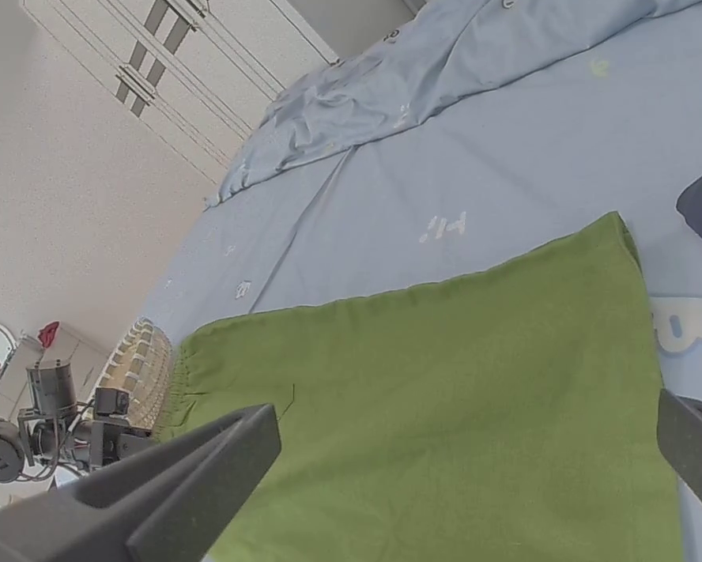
farther-by the point at (519, 108) vs the point at (454, 430): 6.1 inches.
deeper object, the point at (696, 414) vs the point at (358, 51): The point at (358, 51).
the point at (164, 137) z distance from camera: 92.5 inches.
the point at (681, 549) to the point at (358, 51) dist: 58.1 inches.
the point at (681, 549) camera depth: 4.8 inches.
the point at (522, 89) depth: 15.9 inches.
distance from the point at (519, 108) to the point at (164, 137): 96.6 inches.
